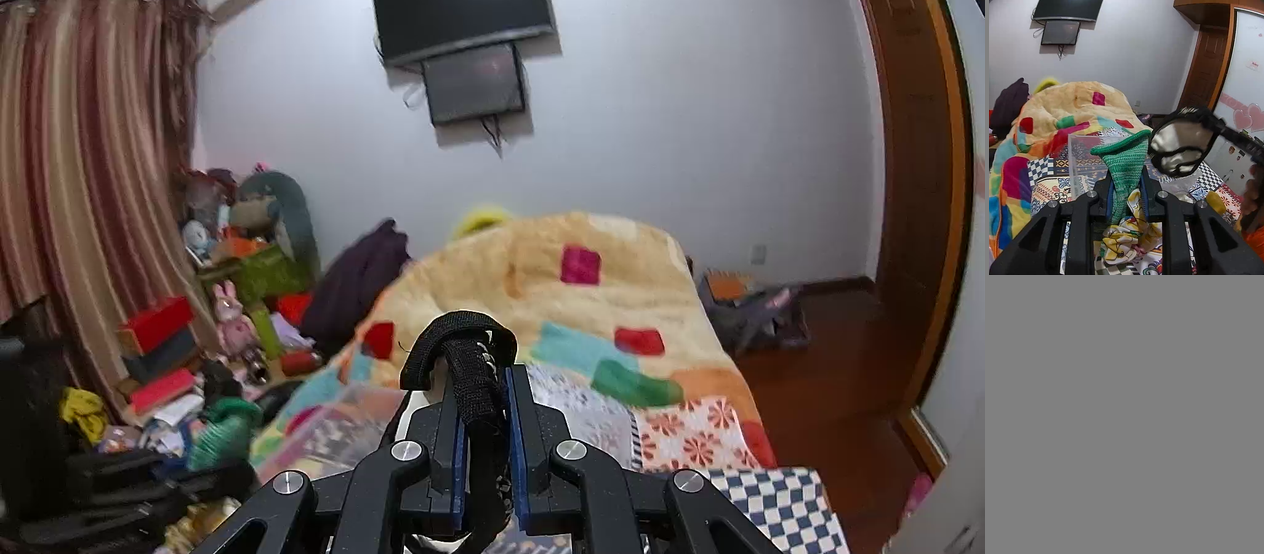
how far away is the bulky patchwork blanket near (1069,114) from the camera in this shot The camera is separated from the bulky patchwork blanket near (1069,114) by 63.5 centimetres.
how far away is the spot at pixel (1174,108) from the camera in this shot The camera is separated from the spot at pixel (1174,108) by 240.4 centimetres.
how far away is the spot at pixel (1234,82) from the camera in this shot The camera is separated from the spot at pixel (1234,82) by 86.5 centimetres.
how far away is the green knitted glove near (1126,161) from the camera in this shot The camera is separated from the green knitted glove near (1126,161) by 11.0 centimetres.
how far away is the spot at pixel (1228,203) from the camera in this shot The camera is separated from the spot at pixel (1228,203) by 25.6 centimetres.
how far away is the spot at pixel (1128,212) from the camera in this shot The camera is separated from the spot at pixel (1128,212) by 10.0 centimetres.
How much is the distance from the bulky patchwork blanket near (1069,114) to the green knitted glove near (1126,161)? The direct distance between the bulky patchwork blanket near (1069,114) and the green knitted glove near (1126,161) works out to 62.2 centimetres.
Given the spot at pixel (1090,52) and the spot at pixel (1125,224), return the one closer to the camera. Depth-wise, of the spot at pixel (1090,52) and the spot at pixel (1125,224), the nearer is the spot at pixel (1125,224).
